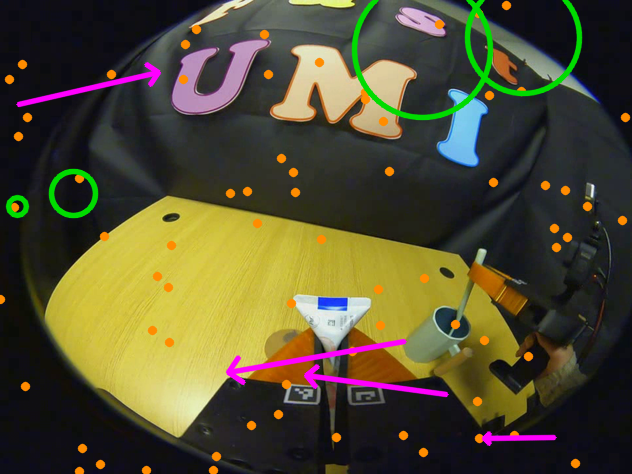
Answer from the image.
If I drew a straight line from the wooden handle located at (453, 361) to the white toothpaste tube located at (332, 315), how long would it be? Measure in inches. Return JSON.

{"result_in": 10.1}

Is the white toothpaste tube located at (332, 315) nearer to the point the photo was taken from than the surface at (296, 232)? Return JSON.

{"result": true}

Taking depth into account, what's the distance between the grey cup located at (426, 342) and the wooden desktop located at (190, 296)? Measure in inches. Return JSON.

{"result_in": 15.8}

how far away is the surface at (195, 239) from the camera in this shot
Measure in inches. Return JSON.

{"result_in": 18.1}

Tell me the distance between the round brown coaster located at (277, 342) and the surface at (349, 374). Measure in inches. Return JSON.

{"result_in": 9.6}

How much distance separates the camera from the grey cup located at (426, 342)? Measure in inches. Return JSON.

{"result_in": 9.8}

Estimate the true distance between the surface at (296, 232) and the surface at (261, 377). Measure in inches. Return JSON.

{"result_in": 20.3}

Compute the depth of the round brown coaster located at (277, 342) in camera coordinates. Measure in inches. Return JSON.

{"result_in": 11.2}

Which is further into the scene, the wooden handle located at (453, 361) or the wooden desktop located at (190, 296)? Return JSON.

{"result": "wooden desktop"}

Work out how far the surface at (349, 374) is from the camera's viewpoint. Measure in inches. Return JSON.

{"result_in": 3.1}

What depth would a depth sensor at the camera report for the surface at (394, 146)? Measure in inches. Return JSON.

{"result_in": 19.1}

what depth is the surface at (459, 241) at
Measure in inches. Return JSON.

{"result_in": 24.3}

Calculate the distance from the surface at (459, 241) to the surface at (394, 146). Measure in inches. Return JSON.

{"result_in": 17.3}

